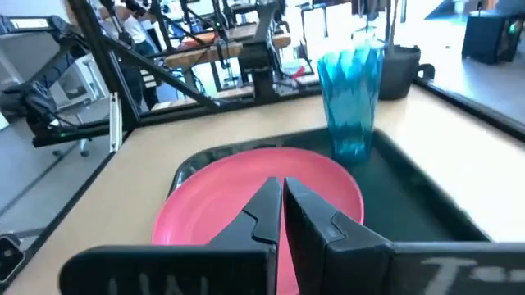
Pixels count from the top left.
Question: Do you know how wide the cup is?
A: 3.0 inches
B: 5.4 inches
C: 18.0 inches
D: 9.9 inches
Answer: A

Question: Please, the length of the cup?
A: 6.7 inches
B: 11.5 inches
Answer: A

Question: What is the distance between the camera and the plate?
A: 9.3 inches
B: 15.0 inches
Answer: B

